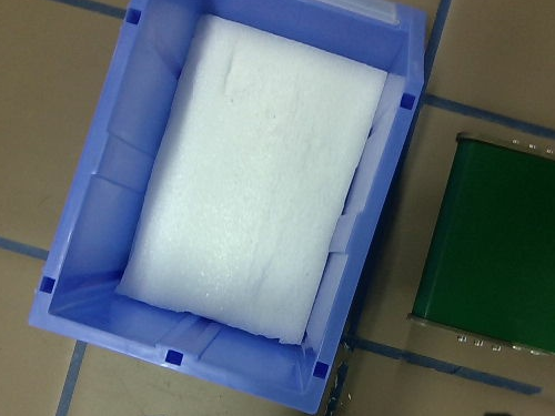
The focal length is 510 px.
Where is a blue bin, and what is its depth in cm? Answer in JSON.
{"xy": [374, 31], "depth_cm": 42.3}
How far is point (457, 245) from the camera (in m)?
0.407
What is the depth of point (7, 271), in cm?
47.9
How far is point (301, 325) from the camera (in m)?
0.449
